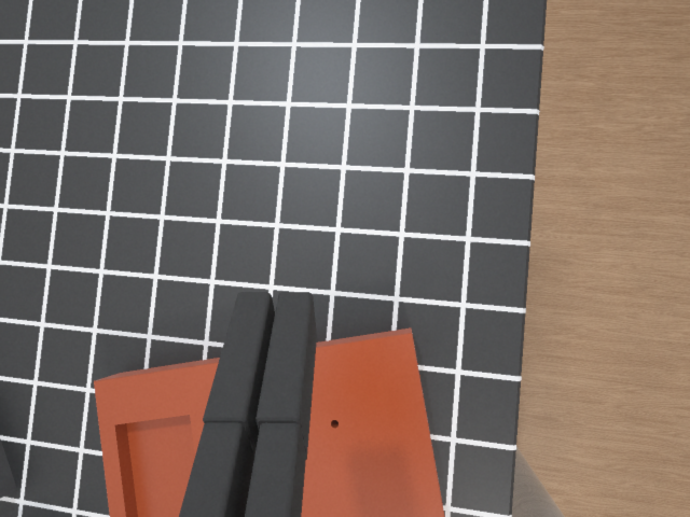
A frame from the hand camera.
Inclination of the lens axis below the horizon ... 81°
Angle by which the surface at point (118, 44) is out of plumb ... 90°
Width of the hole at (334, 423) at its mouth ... 0.4 centimetres
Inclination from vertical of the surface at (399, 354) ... 90°
